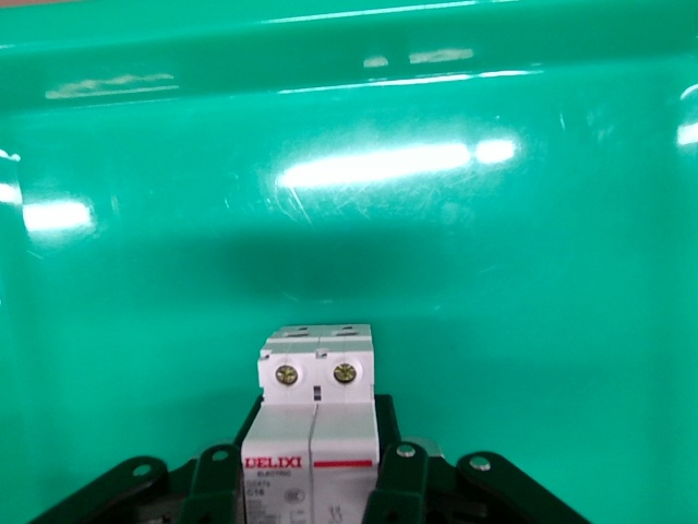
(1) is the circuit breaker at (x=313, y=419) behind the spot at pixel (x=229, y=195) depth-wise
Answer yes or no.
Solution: No.
